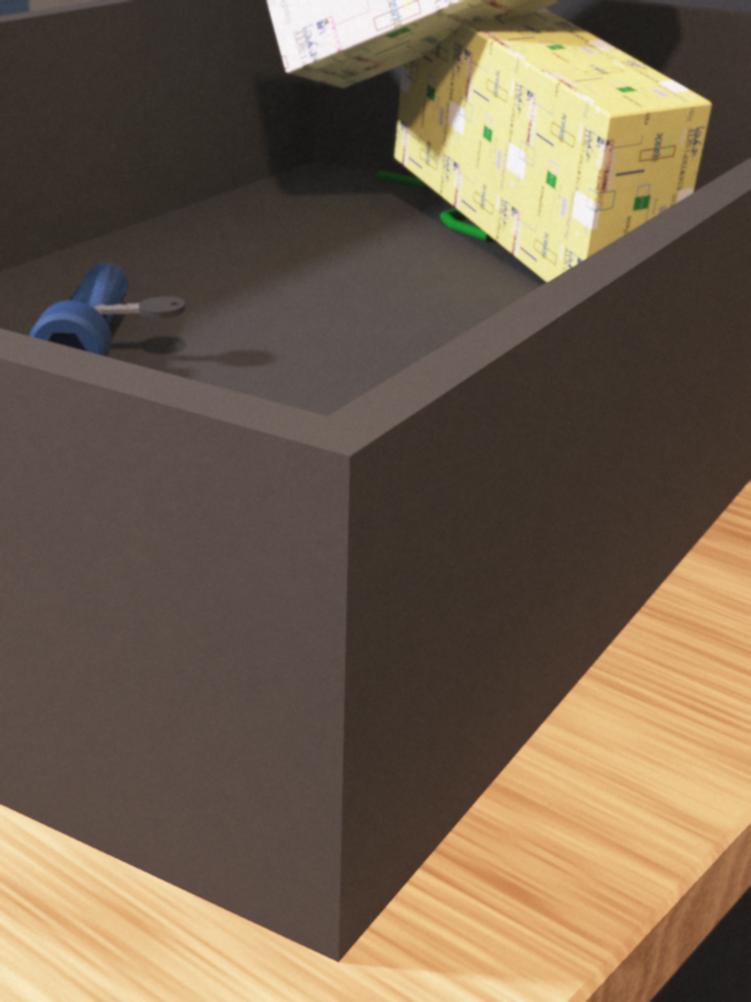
**Do you think the box at column 548, row 136 or the bolt at column 82, row 313 is closer to the camera?
[A] the box
[B] the bolt**
[B]

**Please estimate how far the key at column 148, row 307 lies from the spot at column 420, row 608.
[A] 6.3 inches
[B] 13.0 inches
[C] 3.1 inches
[D] 1.5 inches**
[B]

**Depth of the key at column 148, row 307 from the viewer?
[A] 23.5 inches
[B] 12.6 inches**
[A]

**Which is farther away in this picture, the spot at column 701, row 701 or the spot at column 420, row 608?
[A] the spot at column 420, row 608
[B] the spot at column 701, row 701**
[B]

